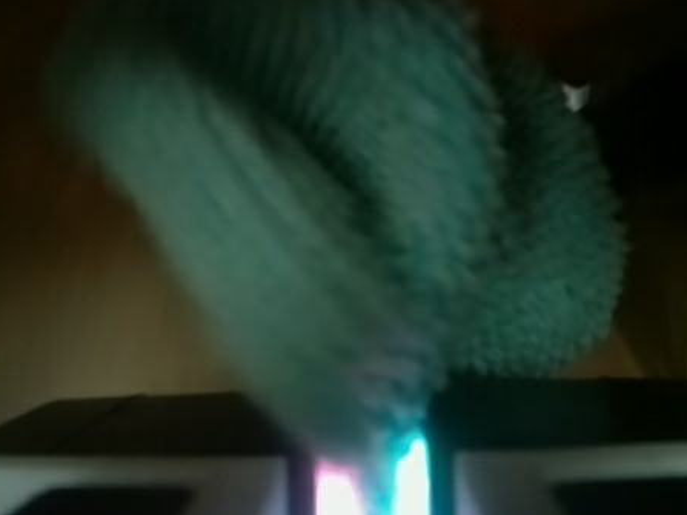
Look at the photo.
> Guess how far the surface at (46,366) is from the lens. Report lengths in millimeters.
66
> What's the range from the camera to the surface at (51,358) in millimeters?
66
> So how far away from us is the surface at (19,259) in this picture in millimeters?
64
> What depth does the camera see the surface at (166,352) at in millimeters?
69
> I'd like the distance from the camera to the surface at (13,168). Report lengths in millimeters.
62
